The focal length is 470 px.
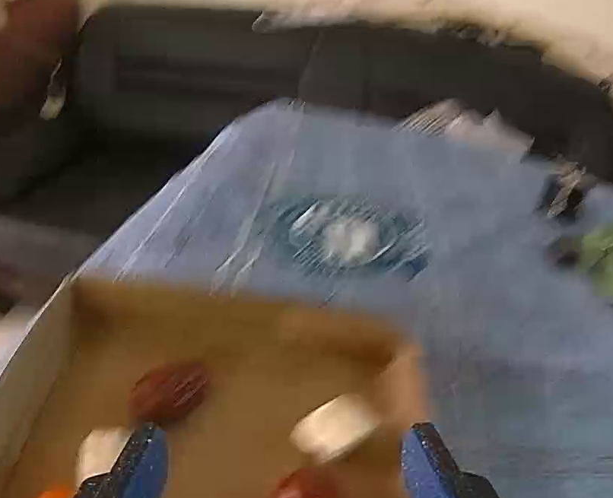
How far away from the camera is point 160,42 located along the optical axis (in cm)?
134.5

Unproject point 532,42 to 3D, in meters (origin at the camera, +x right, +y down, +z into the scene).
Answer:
(0.747, -0.706, 1.326)

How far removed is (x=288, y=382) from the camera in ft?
0.857

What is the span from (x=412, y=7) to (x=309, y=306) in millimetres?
1432

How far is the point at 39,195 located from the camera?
3.707 ft

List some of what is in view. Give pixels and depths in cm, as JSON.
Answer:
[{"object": "dark sofa", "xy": [289, 64], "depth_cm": 130.4}]

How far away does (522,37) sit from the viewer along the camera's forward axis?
52.65 inches

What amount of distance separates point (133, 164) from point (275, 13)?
0.623 m

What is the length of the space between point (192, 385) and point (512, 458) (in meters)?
0.193

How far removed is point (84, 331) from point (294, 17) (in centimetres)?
126.2

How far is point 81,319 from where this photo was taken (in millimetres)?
262

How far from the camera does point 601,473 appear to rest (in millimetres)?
234

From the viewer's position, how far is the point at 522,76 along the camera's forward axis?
4.043 ft

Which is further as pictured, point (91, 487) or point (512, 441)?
point (512, 441)

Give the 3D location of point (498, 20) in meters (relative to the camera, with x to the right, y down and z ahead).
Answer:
(0.635, -0.777, 1.334)

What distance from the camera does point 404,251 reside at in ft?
1.350

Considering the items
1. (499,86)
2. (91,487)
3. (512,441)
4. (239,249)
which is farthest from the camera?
(499,86)
